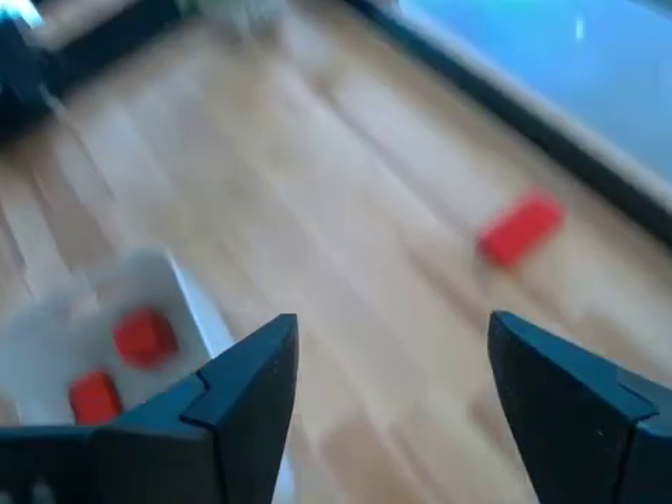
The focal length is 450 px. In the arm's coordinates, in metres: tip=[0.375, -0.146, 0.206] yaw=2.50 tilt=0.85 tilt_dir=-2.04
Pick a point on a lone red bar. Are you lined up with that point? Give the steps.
Lone red bar: at (518, 227)
Spot straight below the gripper: (435, 428)
Error right in the image ≈ 0.071 m
Error up in the image ≈ 0.137 m
Image right, in the arm's axes = (cos(yaw), sin(yaw)) = (cos(2.50), sin(2.50)) = (-0.801, 0.598)
Image up, in the arm's axes = (-sin(yaw), cos(yaw)) = (-0.598, -0.801)
Move = error right × image right + error up × image up = 0.071 × (-0.801, 0.598) + 0.137 × (-0.598, -0.801) = (-0.139, -0.067) m
New position = tip + move = (0.375, -0.146) + (-0.139, -0.067) = (0.236, -0.213) m
Length of the move = √((-0.139)² + (-0.067)²) = 0.154 m
Lined up (within 0.02 m)? 0.154 ≥ 0.02, so no
